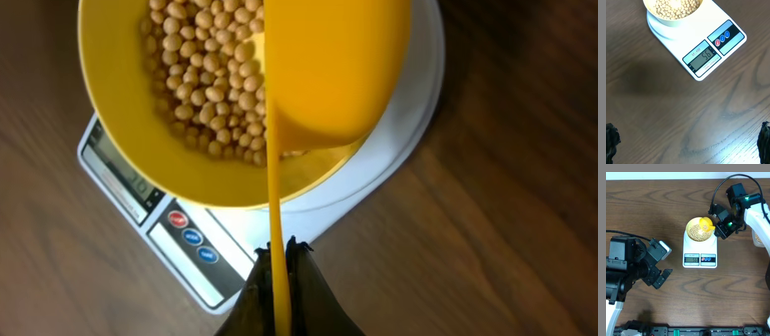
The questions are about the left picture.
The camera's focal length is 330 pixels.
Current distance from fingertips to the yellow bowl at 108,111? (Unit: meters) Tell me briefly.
0.092 metres.
